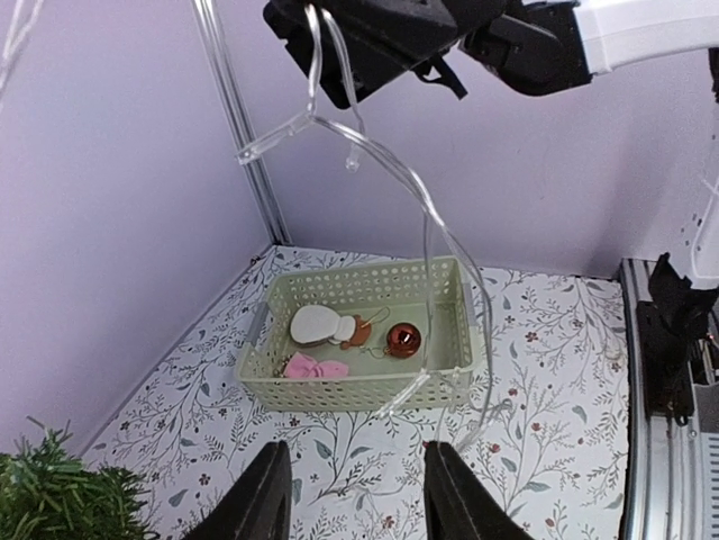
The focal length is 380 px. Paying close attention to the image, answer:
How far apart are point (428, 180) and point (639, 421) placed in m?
0.504

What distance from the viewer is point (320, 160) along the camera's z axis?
0.730 metres

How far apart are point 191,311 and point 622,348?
73.5 centimetres

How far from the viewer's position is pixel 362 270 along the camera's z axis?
1.872 ft

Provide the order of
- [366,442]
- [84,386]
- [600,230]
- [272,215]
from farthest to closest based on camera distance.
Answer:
[272,215] > [600,230] > [84,386] > [366,442]

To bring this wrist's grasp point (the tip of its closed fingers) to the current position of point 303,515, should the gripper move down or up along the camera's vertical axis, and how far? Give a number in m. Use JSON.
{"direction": "down", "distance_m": 0.223}

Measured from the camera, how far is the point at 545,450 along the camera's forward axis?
358mm

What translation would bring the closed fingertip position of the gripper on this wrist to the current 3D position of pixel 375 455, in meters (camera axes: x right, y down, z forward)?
(0.022, 0.168, 0.313)

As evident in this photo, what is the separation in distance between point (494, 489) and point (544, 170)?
0.469 m

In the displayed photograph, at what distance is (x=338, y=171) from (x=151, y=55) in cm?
41.8

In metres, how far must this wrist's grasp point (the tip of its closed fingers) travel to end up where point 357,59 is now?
0.133

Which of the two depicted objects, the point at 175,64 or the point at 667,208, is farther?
the point at 175,64

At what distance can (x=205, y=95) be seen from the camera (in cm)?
65.7

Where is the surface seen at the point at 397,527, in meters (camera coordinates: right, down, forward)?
(0.042, 0.269, 0.330)

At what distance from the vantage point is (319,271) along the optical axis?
58.0cm

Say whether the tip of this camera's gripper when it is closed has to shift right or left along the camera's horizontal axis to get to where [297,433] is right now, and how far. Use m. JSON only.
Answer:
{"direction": "left", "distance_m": 0.075}

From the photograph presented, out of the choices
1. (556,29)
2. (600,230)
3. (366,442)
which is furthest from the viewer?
(600,230)

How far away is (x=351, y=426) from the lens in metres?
0.444

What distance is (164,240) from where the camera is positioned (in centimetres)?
62.5

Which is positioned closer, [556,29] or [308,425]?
[556,29]

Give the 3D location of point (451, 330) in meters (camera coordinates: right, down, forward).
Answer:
(0.137, 0.094, 0.535)

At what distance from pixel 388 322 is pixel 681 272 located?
1.343ft

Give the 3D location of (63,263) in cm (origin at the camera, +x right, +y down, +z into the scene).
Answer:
(-43.5, -0.2, 45.5)

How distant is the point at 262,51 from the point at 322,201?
0.331 metres

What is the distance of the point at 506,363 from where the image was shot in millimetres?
468

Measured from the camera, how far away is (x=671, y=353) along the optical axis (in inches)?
14.43

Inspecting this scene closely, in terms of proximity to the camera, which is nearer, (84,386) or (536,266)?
(84,386)
